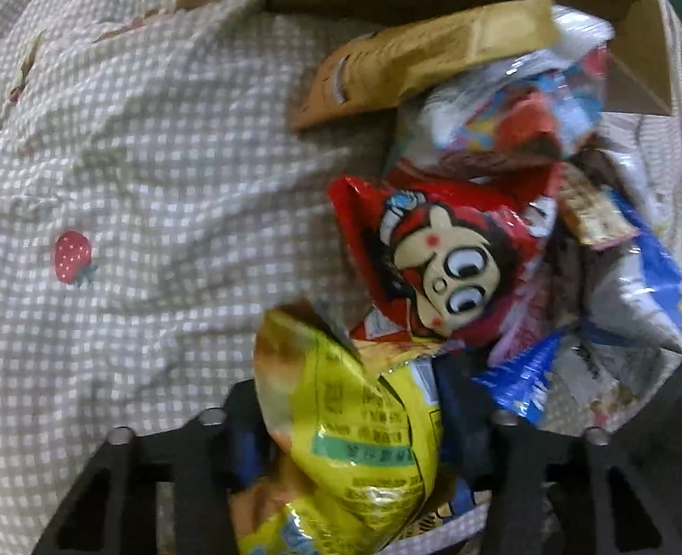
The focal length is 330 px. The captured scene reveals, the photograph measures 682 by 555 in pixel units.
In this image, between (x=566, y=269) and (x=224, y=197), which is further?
(x=566, y=269)

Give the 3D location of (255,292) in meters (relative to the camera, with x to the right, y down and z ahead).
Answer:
(-0.034, 0.006, 0.126)

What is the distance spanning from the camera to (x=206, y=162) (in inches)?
4.62

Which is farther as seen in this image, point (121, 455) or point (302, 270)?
point (302, 270)

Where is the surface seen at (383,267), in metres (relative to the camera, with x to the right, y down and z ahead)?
(0.015, -0.004, 0.111)

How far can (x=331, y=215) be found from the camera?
5.23 inches

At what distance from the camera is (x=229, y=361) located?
124mm

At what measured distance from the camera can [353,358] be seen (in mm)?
77

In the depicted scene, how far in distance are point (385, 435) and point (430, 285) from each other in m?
0.05

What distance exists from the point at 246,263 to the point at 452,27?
0.370 ft

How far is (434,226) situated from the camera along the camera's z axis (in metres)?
0.10

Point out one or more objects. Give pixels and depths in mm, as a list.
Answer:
- yellow bag [350,434]: 71 mm

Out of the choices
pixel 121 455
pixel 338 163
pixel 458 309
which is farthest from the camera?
pixel 338 163

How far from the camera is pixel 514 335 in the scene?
5.36 inches

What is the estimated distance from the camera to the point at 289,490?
70 mm

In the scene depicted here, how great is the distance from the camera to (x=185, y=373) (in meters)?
0.12

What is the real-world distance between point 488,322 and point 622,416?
0.632ft
